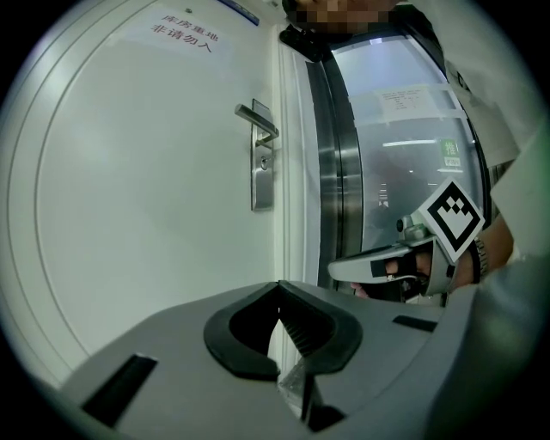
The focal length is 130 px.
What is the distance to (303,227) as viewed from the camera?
376mm

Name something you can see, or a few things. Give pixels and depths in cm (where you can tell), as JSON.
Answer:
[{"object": "steel-framed glass panel", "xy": [403, 155]}, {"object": "keyhole", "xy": [265, 161], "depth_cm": 32.4}, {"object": "white door", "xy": [155, 214], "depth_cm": 16.1}]

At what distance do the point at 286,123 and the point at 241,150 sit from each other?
20.0 centimetres

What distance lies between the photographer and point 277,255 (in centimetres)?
34.7

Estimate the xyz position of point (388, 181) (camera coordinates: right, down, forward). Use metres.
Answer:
(0.541, -0.177, 0.496)

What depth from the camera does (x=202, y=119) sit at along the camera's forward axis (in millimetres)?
201

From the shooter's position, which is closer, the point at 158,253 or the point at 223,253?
the point at 158,253

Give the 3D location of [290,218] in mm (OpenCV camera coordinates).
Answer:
(42, 0, 365)

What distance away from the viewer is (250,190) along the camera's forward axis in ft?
0.995

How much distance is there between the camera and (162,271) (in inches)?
6.50

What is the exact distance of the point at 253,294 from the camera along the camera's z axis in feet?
0.268

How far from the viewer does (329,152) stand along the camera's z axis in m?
0.567

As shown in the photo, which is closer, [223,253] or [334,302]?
[334,302]

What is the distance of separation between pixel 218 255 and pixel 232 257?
0.033 meters

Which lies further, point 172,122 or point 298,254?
point 298,254

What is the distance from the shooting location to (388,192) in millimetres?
501

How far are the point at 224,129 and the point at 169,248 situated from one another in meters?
0.260

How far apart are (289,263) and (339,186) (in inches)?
17.88
